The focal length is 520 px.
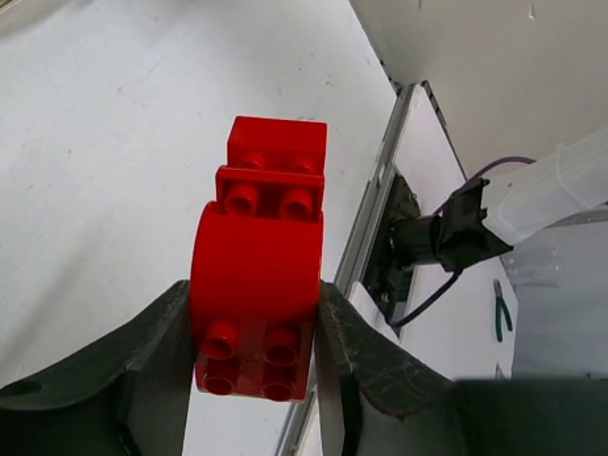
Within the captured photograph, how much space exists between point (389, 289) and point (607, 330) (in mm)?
915

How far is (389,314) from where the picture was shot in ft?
2.132

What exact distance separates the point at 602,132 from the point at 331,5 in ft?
1.116

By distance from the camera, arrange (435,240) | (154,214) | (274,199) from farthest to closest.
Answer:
(435,240) → (154,214) → (274,199)

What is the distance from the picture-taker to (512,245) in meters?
0.580

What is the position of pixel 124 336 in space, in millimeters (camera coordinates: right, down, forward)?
(-35, 21, 99)

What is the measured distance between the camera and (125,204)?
358 mm

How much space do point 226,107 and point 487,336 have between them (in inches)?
28.61

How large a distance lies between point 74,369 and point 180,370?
3.7 cm

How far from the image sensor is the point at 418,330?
0.727 meters

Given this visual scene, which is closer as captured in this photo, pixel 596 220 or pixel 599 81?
pixel 599 81

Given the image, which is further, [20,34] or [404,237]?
[404,237]

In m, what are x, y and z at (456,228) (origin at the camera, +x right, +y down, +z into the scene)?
(0.171, 0.001, 0.591)

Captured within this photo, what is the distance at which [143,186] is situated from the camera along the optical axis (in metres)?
0.372

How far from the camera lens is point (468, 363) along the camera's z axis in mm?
875

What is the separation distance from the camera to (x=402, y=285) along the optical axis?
68.8 cm

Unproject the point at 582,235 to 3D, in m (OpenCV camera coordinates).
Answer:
(0.548, 0.015, 1.047)

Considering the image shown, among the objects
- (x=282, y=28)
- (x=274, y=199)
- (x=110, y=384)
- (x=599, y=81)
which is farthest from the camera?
(x=599, y=81)

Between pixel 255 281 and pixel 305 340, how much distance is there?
22 millimetres

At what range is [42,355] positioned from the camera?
296 mm

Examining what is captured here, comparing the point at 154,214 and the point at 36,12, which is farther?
the point at 154,214

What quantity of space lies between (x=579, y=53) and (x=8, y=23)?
2.368 ft

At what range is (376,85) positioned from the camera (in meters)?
0.721
